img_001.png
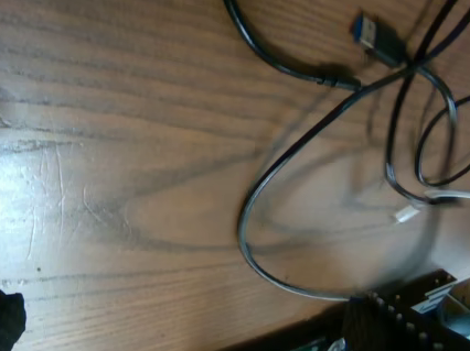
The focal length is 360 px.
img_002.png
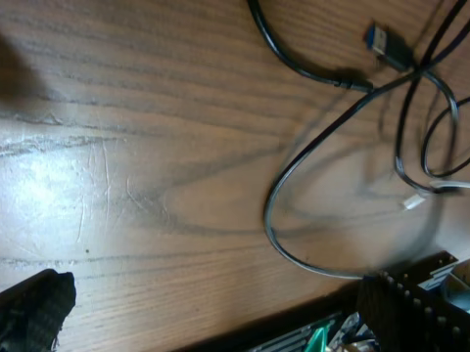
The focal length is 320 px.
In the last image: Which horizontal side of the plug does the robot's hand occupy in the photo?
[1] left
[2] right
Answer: 1
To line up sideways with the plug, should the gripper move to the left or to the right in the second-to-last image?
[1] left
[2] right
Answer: 2
